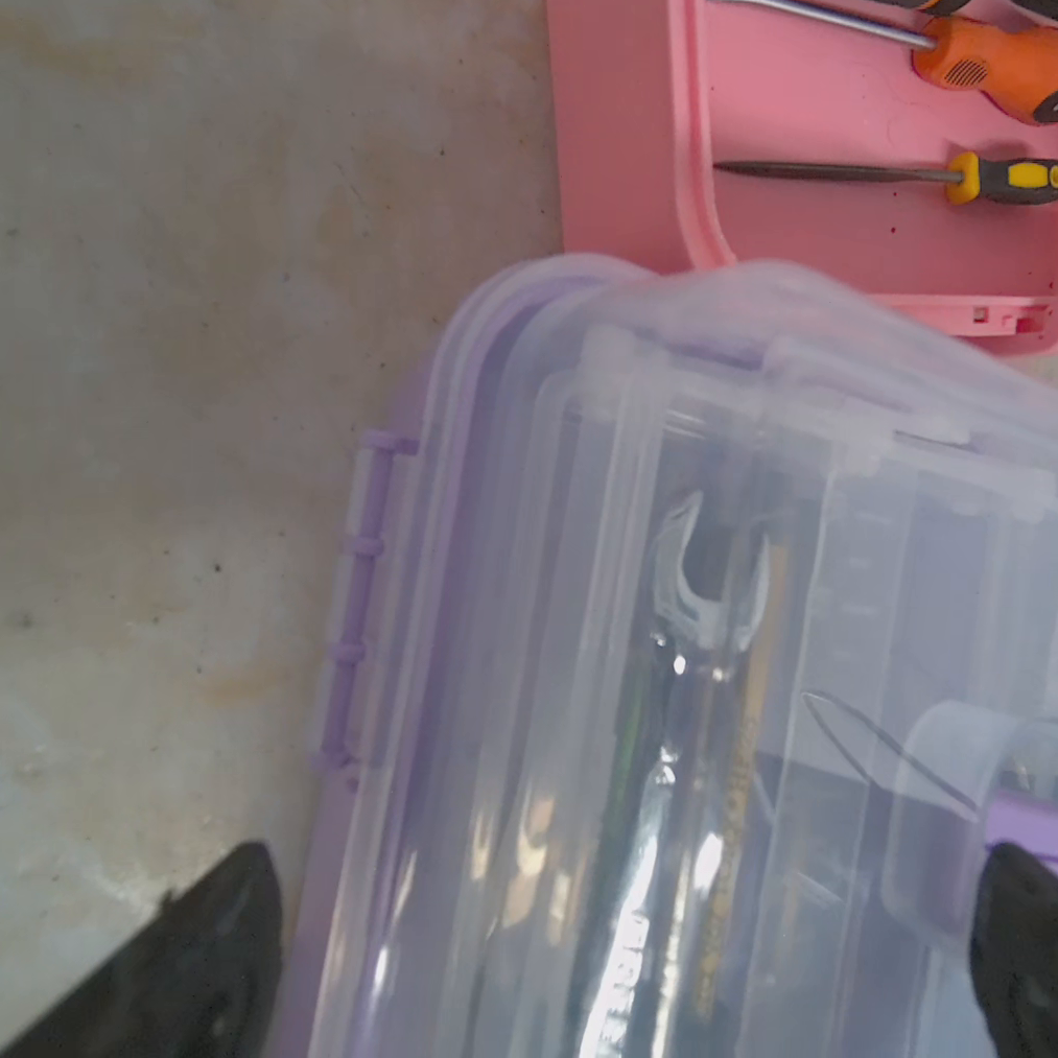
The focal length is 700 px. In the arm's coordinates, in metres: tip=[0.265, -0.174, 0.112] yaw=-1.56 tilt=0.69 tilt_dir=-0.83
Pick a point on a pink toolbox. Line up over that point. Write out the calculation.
Pink toolbox: pixel (690, 80)
Going straight down, the gripper lands at: (398, 662)
Offset right in the image: about 0.037 m
Offset up in the image: about 0.117 m
Image right, in the arm's axes = (cos(yaw), sin(yaw)) = (cos(-1.56), sin(-1.56)) = (0.011, -1.000)
Image up, in the arm's axes = (-sin(yaw), cos(yaw)) = (1.000, 0.011)
Move = offset right * image right + offset up * image up = 0.037 * (0.011, -1.000) + 0.117 * (1.000, 0.011) = (0.117, -0.036) m
Goal = tip + move = (0.265, -0.174) + (0.117, -0.036) = (0.382, -0.210) m
Distance to move = sqrt(0.117^2 + (-0.036)^2) = 0.122 m
Lined up already (within 0.02 m)? 0.122 >= 0.02, so no
